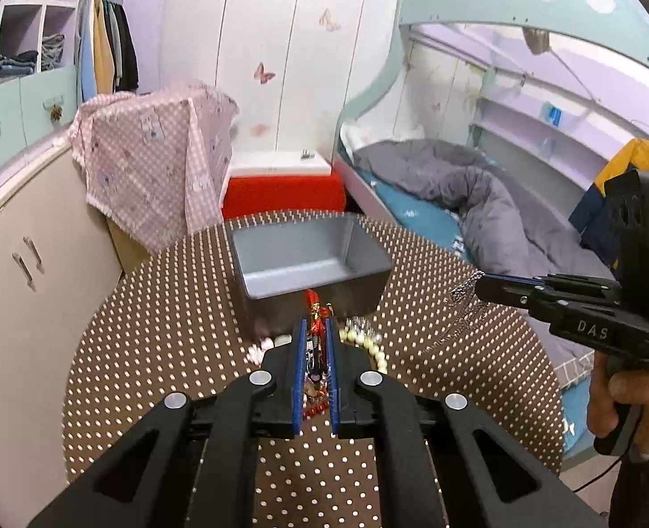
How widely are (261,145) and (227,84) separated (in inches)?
17.72

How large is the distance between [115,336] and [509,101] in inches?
90.64

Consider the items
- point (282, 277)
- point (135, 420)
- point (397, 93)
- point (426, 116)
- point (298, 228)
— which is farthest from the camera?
point (426, 116)

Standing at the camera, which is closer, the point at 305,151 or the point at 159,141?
the point at 159,141

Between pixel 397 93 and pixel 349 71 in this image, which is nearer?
pixel 349 71

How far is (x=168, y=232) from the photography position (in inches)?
36.61

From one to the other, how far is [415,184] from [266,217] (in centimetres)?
100.5

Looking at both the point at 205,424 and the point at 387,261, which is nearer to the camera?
the point at 205,424

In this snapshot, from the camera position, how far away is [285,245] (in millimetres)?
307

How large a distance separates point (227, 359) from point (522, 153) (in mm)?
2061

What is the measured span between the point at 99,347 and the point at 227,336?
14.4 centimetres

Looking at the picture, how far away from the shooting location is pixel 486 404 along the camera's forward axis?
8.59 inches

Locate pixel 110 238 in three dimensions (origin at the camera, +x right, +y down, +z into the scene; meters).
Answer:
(-0.928, -0.104, 0.925)

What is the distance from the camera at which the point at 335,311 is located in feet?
0.874

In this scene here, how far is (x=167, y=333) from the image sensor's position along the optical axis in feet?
0.777

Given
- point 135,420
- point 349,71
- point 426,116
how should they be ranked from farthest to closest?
point 426,116
point 349,71
point 135,420

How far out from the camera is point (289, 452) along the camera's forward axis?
0.175 m

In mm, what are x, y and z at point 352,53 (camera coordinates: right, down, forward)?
(180, -1258, 1290)

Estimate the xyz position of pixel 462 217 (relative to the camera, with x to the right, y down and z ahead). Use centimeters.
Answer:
(61.8, -20.2, 111.0)

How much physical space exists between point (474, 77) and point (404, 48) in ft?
2.212

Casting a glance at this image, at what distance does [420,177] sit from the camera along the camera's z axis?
122.5cm

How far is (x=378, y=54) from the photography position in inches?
51.93

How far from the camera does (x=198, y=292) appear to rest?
0.935ft
